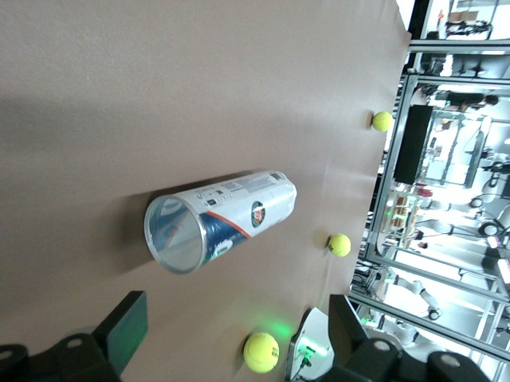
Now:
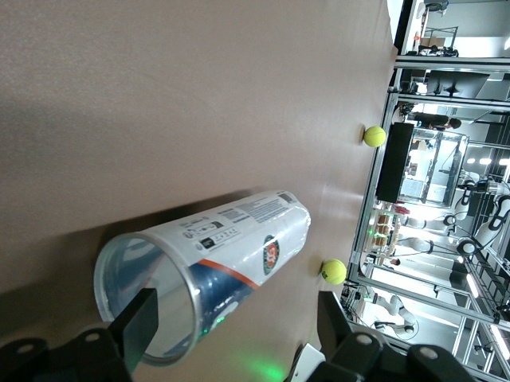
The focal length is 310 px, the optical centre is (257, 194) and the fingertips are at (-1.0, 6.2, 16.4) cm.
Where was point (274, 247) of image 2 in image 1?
[261, 209]
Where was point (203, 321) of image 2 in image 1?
[207, 250]
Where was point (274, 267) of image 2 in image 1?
[262, 224]
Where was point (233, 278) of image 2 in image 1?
[229, 226]
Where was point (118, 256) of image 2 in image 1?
[158, 210]
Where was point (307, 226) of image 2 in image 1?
[293, 198]
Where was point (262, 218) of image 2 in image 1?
[253, 189]
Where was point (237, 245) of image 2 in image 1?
[231, 205]
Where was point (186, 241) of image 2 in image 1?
[198, 200]
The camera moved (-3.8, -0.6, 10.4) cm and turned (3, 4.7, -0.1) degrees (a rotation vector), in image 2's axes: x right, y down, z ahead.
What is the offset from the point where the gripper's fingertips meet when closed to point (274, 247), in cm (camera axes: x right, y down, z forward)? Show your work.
Match in image 1: (261, 209)
Lens distortion: small
Corrected for the turn = (261, 209) rotated by (-3, -4.7, 0.1) degrees = (235, 225)
Shift in x = 235 - 274 = -39 px
Pixels from centre = 235 - 257 = -22 px
Depth = (focal length × move right - pixels from centre × move ahead) / shift = (310 × (-3.8) - (-22) × 10.4) / (-39) = (-1178 - (-228.8)) / (-39) = -949.2 / (-39) = 24.3 cm
Right of the camera = (x - centre x) × depth / focal length = (274 - 257) × 24.3 / 310 = 1.3 cm
Down from the camera = (y - centre y) × depth / focal length = (247 - 194) × 24.3 / 310 = 4.2 cm
Offset = (right, down, depth) - fingertips = (1.3, 4.2, 24.3) - (-1.0, 6.2, 16.4) = (2.3, -2.0, 7.9) cm
Between the fingers? no
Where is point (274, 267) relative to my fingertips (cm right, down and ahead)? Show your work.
Match in image 1: (262, 224)
Lens distortion: small
Corrected for the turn = (262, 224) rotated by (-3, -4.7, 0.1) degrees = (236, 241)
Shift in x = 236 - 274 = -38 px
Pixels from centre = 236 - 257 = -21 px
Depth = (focal length × move right - pixels from centre × move ahead) / shift = (310 × (-3.8) - (-21) × 10.4) / (-38) = (-1178 - (-218.4)) / (-38) = -959.6 / (-38) = 25.3 cm
Right of the camera = (x - centre x) × depth / focal length = (274 - 257) × 25.3 / 310 = 1.4 cm
Down from the camera = (y - centre y) × depth / focal length = (267 - 194) × 25.3 / 310 = 6.0 cm
Offset = (right, down, depth) - fingertips = (1.4, 6.0, 25.3) - (-1.0, 6.2, 16.4) = (2.4, -0.2, 8.9) cm
Between the fingers? no
